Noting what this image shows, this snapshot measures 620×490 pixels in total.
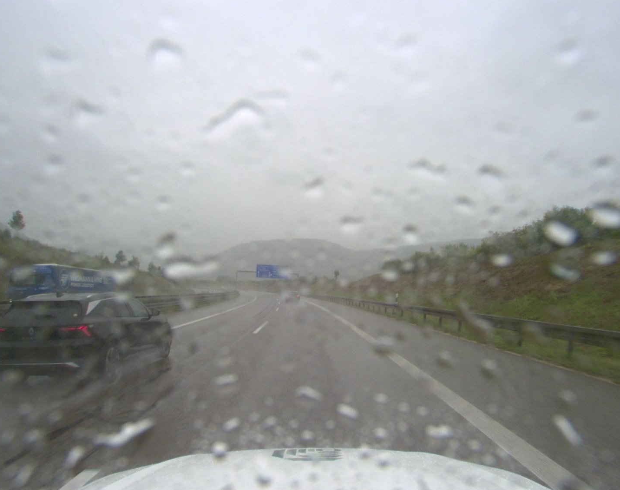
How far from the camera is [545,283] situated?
18992mm

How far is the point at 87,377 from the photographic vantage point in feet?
19.9

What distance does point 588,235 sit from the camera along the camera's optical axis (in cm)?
2150

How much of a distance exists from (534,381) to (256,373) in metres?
4.68

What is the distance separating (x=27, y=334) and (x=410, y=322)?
52.0 ft

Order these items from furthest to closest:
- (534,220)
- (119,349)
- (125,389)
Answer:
(534,220) → (119,349) → (125,389)

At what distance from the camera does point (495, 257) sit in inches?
1211

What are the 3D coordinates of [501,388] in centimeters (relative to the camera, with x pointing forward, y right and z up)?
(614, 284, -211)

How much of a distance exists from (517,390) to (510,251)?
25.2 m

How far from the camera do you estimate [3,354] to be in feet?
16.2

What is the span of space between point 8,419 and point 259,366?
430cm

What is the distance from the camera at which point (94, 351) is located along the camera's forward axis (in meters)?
5.98

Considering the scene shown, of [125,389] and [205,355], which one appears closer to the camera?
[125,389]

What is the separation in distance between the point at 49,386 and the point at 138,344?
2645 mm

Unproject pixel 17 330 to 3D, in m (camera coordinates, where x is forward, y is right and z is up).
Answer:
(5.03, -3.62, -1.05)

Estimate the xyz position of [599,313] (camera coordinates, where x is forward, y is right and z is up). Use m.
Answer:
(12.88, 8.81, -2.10)

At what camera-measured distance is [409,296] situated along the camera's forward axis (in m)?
36.5

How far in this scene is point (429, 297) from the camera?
31.1m

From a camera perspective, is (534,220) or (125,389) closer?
(125,389)

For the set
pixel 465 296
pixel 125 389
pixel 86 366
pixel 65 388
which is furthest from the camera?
pixel 465 296

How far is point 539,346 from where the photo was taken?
431 inches

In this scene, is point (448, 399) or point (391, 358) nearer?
point (448, 399)

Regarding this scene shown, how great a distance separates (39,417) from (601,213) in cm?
2384
